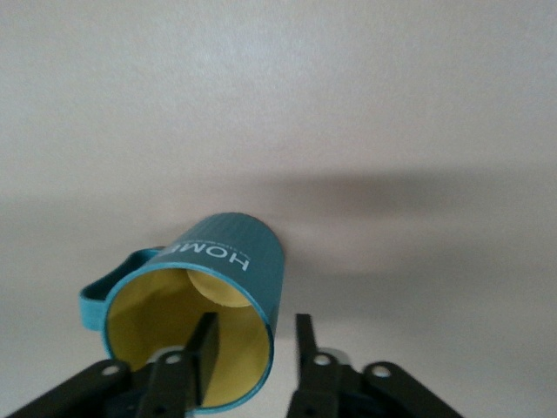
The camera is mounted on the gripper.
Q: The point at [179, 106] and the point at [499, 82]: distance, in centimetres? Return JSON.
A: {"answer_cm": 20.1}
Q: does the camera sit more than 14cm from the ribbed dark teal cup seen at [210, 305]
Return JSON.
A: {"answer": true}
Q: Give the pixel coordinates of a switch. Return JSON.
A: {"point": null}
